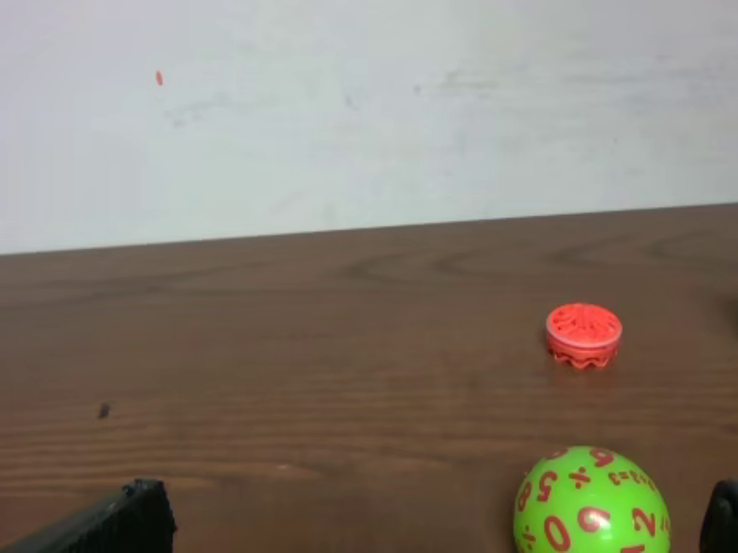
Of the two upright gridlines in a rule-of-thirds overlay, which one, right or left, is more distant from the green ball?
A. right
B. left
B
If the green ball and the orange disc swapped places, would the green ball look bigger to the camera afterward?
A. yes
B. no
B
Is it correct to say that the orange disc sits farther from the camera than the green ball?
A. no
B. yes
B
